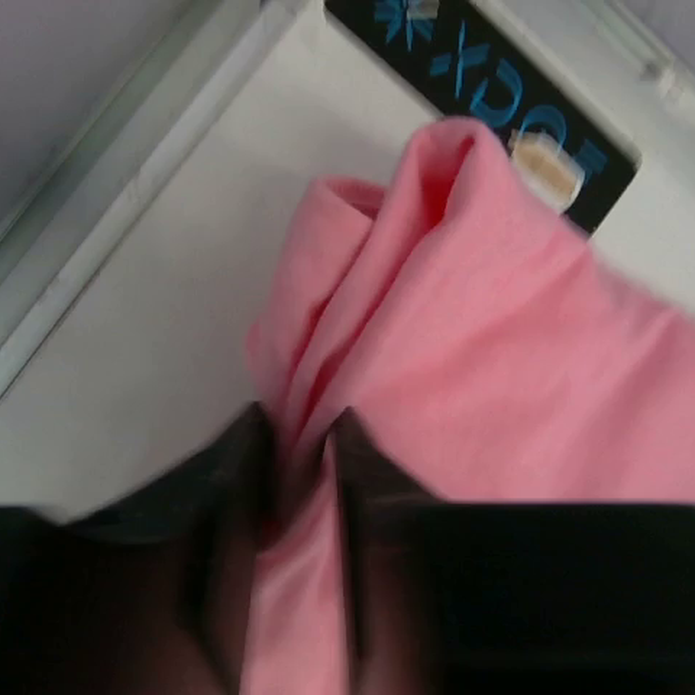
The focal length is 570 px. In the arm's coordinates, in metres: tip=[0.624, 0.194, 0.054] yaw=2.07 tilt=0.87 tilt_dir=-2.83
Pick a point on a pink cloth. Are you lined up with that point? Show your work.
Pink cloth: pixel (439, 304)
Where the gripper would land, going straight down: (300, 416)
Offset right in the image ≈ 0.035 m
Offset up in the image ≈ 0.030 m
Image right, in the arm's axes = (cos(yaw), sin(yaw)) = (cos(2.07), sin(2.07)) = (-0.479, 0.878)
Image up, in the arm's axes = (-sin(yaw), cos(yaw)) = (-0.878, -0.479)
Move = offset right × image right + offset up × image up = 0.035 × (-0.479, 0.878) + 0.030 × (-0.878, -0.479) = (-0.043, 0.016) m
Target = tip + move = (0.624, 0.194) + (-0.043, 0.016) = (0.581, 0.210) m
Distance to move = √((-0.043)² + 0.016²) = 0.046 m
Lined up (within 0.02 m)? 0.046 ≥ 0.02, so no
